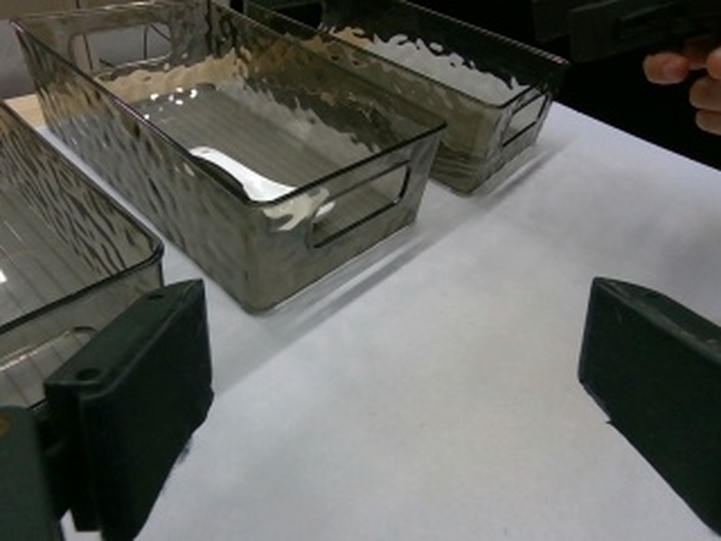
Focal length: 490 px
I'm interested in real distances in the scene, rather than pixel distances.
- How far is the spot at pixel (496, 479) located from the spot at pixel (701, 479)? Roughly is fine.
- 167 mm
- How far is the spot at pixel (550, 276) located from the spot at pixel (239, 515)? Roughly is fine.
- 245 mm
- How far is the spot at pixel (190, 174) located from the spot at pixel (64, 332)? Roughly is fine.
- 104 mm
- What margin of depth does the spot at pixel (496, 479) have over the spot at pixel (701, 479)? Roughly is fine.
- 153 mm
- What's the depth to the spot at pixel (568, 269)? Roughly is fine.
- 342 mm
